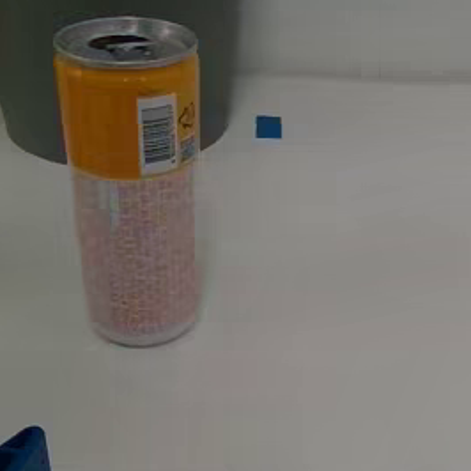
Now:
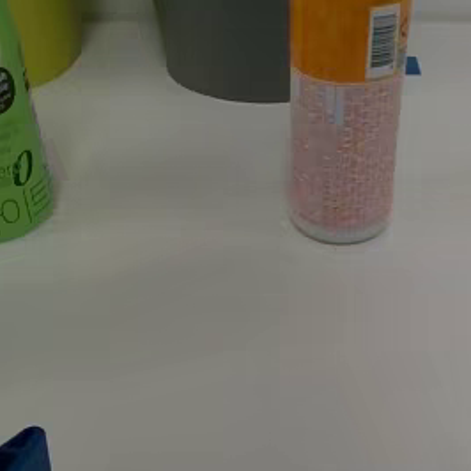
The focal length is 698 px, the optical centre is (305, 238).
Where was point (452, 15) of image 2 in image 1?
[331, 70]
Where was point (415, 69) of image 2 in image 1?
[276, 132]
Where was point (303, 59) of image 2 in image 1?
[75, 150]
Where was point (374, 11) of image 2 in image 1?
[142, 103]
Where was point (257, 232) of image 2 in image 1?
[47, 331]
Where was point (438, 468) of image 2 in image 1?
out of view
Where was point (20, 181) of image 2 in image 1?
out of view
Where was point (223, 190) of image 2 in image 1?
[24, 276]
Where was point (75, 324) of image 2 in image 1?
out of view
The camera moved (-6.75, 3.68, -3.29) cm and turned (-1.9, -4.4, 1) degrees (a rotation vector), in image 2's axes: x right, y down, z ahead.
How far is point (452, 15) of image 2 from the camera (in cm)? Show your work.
Match in image 1: (331, 70)
Lens distortion: small
Without the rotation = (331, 70) rotated by (1.9, 4.4, -1) degrees = (382, 43)
Shift in x = 382 - 452 = -70 px
Pixels from centre = 382 - 305 = 77 px
Depth = (focal length * move right - pixels from centre * move ahead) / shift = (698 * (-6.75) - 77 * (-3.29)) / (-70) = (-4711.5 - (-253.33)) / (-70) = -4458.17 / (-70) = 63.7 cm
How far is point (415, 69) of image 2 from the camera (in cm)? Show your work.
Match in image 1: (276, 132)
Lens distortion: small
Without the rotation = (276, 132) rotated by (1.9, 4.4, -1) degrees = (328, 108)
Shift in x = 328 - 415 = -87 px
Pixels from centre = 328 - 305 = 23 px
Depth = (focal length * move right - pixels from centre * move ahead) / shift = (698 * (-6.75) - 23 * (-3.29)) / (-87) = (-4711.5 - (-75.67)) / (-87) = -4635.83 / (-87) = 53.3 cm
